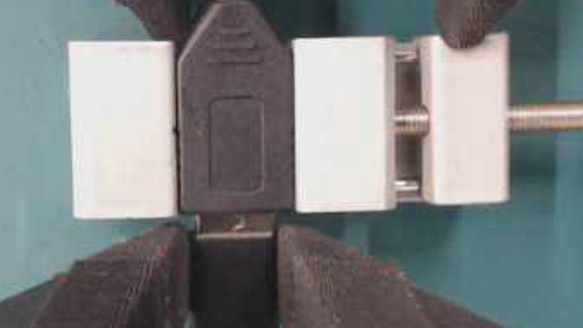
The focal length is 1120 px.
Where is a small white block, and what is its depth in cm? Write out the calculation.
Pixel: (121, 80)
Edges: (121, 42), (125, 217)
Span in the image = √((125 − 121)² + (217 − 42)²) = 175 px
Actual span ≈ 2.5 cm
Depth = focal length × actual span / span in the image = 1120 × 2.5 / 175 = 16.0 cm
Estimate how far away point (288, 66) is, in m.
0.16
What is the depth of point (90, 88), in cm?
15.9
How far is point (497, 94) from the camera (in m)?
0.15
